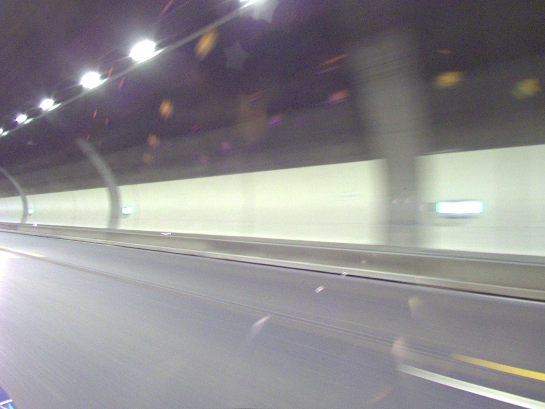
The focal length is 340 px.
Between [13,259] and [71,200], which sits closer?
[13,259]

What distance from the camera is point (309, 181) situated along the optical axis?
14.1 metres

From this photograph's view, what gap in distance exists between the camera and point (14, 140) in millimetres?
26062

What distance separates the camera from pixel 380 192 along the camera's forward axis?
40.9ft

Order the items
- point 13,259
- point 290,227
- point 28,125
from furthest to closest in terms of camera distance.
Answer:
1. point 28,125
2. point 290,227
3. point 13,259

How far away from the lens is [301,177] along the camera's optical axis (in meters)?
14.3

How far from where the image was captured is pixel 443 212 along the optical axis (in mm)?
11270

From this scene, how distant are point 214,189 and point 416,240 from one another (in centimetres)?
999

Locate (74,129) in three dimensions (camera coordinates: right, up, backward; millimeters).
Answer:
(-12778, 4701, -21050)

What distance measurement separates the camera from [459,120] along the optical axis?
1048 centimetres

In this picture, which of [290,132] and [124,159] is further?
[124,159]

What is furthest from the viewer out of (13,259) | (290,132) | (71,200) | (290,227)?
(71,200)

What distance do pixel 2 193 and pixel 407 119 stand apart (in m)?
47.1

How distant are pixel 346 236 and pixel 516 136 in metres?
5.83

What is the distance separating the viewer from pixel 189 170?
18321 millimetres

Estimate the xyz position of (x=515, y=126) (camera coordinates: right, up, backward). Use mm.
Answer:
(6662, 2072, -9869)

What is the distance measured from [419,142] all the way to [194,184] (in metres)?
11.5

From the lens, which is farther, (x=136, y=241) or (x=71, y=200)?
(x=71, y=200)

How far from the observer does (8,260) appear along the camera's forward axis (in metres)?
9.13

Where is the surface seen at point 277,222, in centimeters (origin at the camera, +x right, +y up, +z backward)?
(21, -75, -1510)

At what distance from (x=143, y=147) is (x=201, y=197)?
478cm

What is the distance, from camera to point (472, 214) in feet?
35.5

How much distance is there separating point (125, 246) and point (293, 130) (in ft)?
25.7
